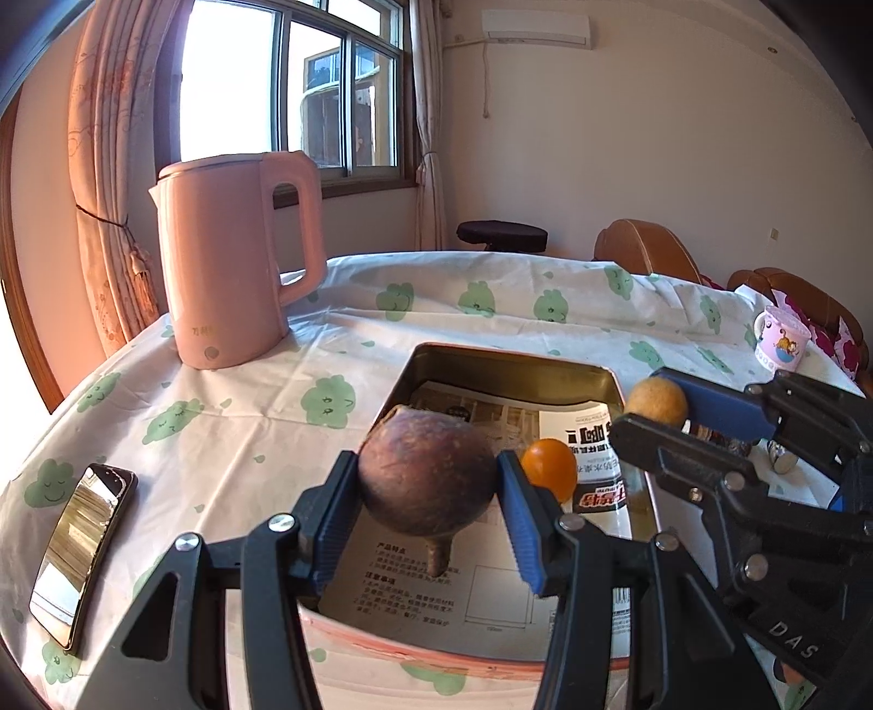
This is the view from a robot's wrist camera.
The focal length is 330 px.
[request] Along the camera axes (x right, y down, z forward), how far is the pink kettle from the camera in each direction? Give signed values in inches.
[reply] -7.7, -3.0, 10.9
